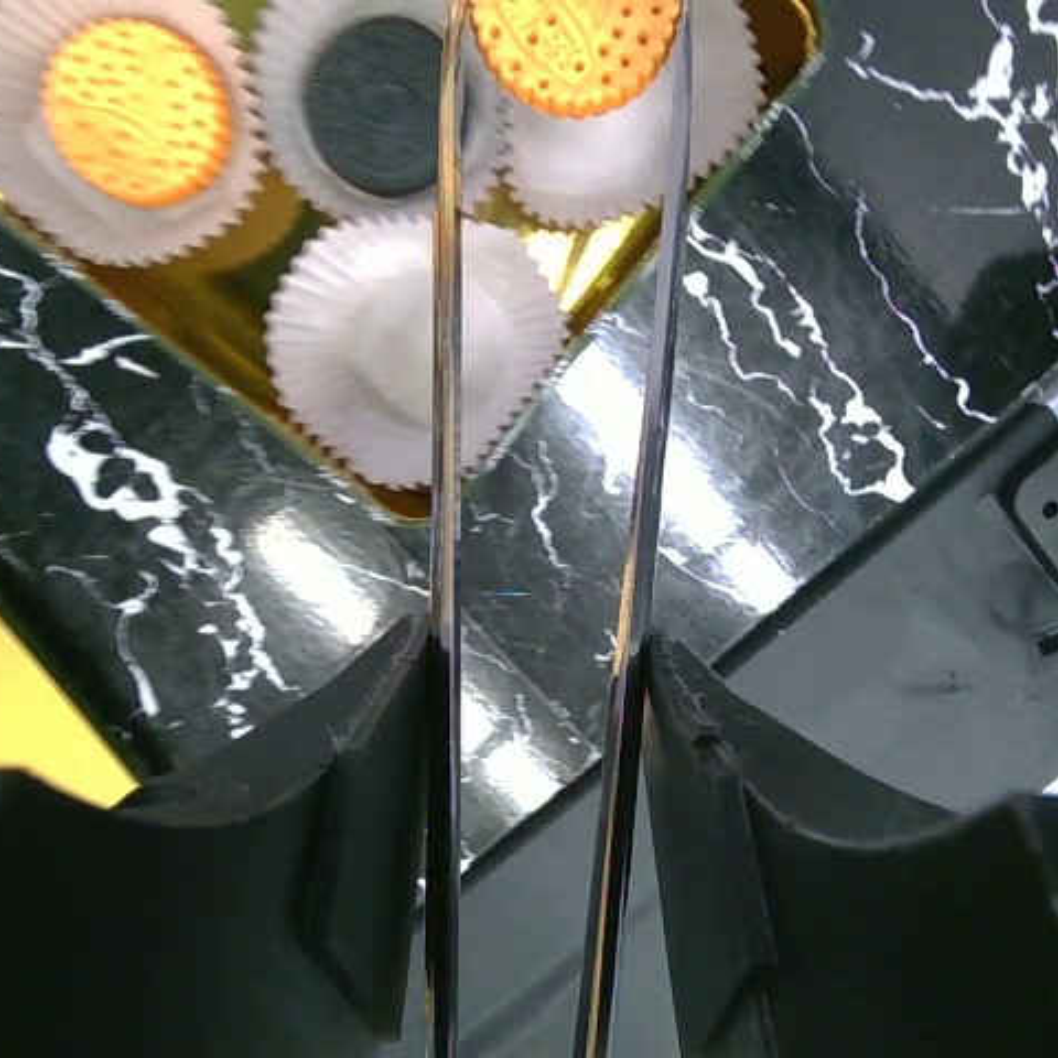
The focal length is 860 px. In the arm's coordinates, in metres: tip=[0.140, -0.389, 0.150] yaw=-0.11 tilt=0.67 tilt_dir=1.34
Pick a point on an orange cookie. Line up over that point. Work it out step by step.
Orange cookie: at (571, 56)
Where the gripper would land: (506, 512)
Offset right in the image ~ 0.012 m
Offset up in the image ~ 0.117 m
Image right, in the arm's axes = (cos(yaw), sin(yaw)) = (cos(-0.11), sin(-0.11)) = (0.994, -0.110)
Image up, in the arm's axes = (-sin(yaw), cos(yaw)) = (0.110, 0.994)
Move = offset right * image right + offset up * image up = 0.012 * (0.994, -0.110) + 0.117 * (0.110, 0.994) = (0.025, 0.115) m
New position = tip + move = (0.140, -0.389) + (0.025, 0.115) = (0.165, -0.274) m
Distance to move = sqrt(0.025**2 + 0.115**2) = 0.118 m
Lined up already (within 0.02 m)? 0.118 >= 0.02, so no
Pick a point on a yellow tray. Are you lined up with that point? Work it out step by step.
Yellow tray: at (203, 303)
Where the gripper would land: (506, 512)
Offset right in the image ~ -0.090 m
Offset up in the image ~ 0.066 m
Image right, in the arm's axes = (cos(yaw), sin(yaw)) = (cos(-0.11), sin(-0.11)) = (0.994, -0.110)
Image up, in the arm's axes = (-sin(yaw), cos(yaw)) = (0.110, 0.994)
Move = offset right * image right + offset up * image up = -0.090 * (0.994, -0.110) + 0.066 * (0.110, 0.994) = (-0.082, 0.076) m
New position = tip + move = (0.140, -0.389) + (-0.082, 0.076) = (0.058, -0.313) m
Distance to move = sqrt((-0.082)**2 + 0.076**2) = 0.112 m
Lined up (within 0.02 m)? 0.112 >= 0.02, so no
